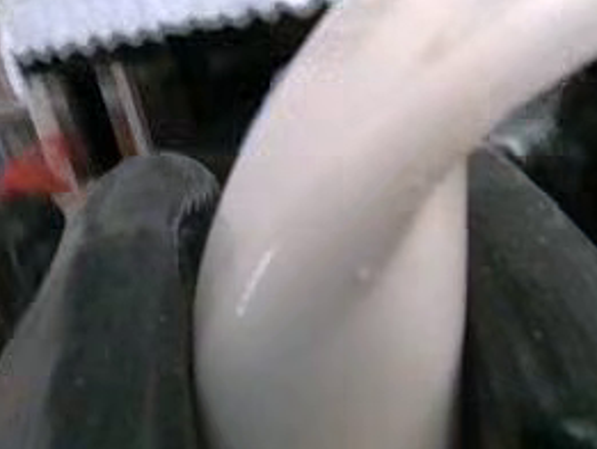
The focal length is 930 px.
sensor-to-point (410, 397) distance: 65 millimetres
Euclidean distance point (410, 397) to point (300, 404): 8 millimetres
direct distance point (479, 333)–point (152, 257): 24 millimetres
point (472, 358) observed depth: 67 millimetres
distance camera to point (440, 326): 64 millimetres
point (190, 335) → point (440, 326) length: 17 millimetres
point (479, 333) distance to camera: 66 millimetres
